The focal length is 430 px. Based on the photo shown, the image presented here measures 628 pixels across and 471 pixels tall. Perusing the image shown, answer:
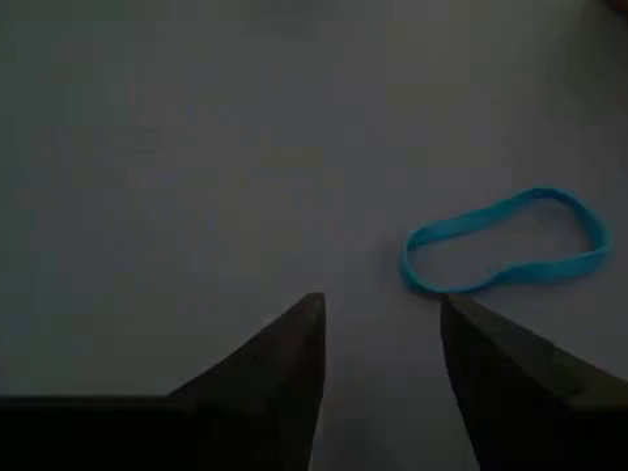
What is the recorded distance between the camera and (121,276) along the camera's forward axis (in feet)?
0.513

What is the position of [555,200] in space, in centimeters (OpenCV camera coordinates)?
(9.1, -1.3, 15.3)

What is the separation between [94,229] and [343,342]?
0.354 feet

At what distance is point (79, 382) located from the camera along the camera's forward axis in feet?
0.442

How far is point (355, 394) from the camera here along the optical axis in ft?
0.399

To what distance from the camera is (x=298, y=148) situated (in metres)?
0.185

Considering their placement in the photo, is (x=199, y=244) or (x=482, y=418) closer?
(x=482, y=418)

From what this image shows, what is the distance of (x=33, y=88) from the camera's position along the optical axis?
235 millimetres

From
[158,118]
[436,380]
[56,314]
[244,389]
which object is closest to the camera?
[244,389]

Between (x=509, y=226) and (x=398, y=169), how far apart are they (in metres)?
0.049

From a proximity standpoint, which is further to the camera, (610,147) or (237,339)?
(610,147)

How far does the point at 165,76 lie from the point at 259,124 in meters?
0.070

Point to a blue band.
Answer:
(505,245)

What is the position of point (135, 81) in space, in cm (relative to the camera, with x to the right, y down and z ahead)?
(-9.3, -8.0, 22.8)

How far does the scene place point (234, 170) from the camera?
0.181 m

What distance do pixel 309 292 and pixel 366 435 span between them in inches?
1.89

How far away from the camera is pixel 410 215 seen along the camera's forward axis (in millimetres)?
157

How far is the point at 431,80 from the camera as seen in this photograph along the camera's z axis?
0.668ft
